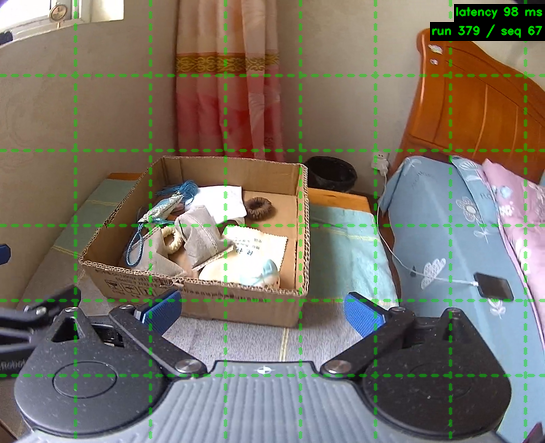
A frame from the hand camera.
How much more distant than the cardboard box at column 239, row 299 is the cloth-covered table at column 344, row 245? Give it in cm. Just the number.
13.9
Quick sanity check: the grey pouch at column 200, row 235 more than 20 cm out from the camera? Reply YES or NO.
YES
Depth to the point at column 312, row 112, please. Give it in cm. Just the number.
106.9
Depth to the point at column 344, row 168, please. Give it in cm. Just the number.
116.6
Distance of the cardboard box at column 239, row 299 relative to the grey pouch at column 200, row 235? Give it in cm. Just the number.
11.0
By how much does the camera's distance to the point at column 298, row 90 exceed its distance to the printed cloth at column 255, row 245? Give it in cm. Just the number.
67.5
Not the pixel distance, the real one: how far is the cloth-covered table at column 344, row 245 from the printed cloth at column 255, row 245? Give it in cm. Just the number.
14.0
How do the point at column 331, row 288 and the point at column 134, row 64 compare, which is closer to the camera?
point at column 331, row 288
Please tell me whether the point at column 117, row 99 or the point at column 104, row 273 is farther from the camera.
point at column 117, row 99
